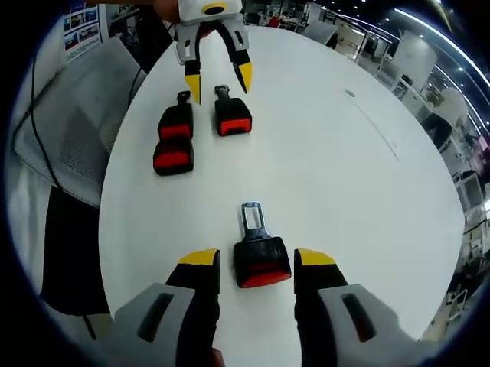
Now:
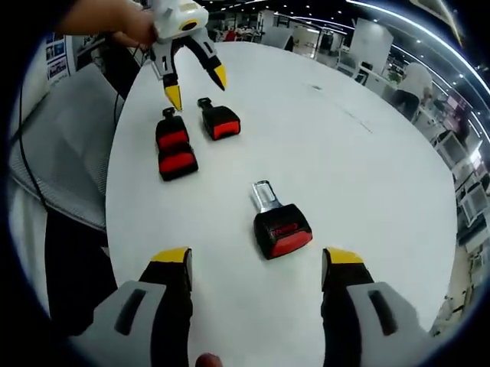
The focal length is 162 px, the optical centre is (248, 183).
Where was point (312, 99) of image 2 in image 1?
[343, 105]
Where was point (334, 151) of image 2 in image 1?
[351, 172]
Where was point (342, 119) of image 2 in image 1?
[370, 135]
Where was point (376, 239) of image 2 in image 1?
hidden
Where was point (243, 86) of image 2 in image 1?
[269, 78]
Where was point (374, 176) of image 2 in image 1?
[386, 211]
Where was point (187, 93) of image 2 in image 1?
[208, 77]
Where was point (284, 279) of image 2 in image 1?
[248, 305]
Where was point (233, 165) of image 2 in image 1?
[232, 171]
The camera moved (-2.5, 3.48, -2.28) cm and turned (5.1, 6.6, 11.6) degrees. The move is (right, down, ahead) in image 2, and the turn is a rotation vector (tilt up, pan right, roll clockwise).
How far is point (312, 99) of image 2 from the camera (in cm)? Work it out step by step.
Same point in image 1: (343, 105)
Lens distortion: too large to triangulate
Depth ≈ 42.2 cm
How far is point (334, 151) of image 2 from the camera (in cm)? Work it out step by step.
Same point in image 1: (351, 172)
Lens distortion: too large to triangulate
Depth ≈ 27.7 cm
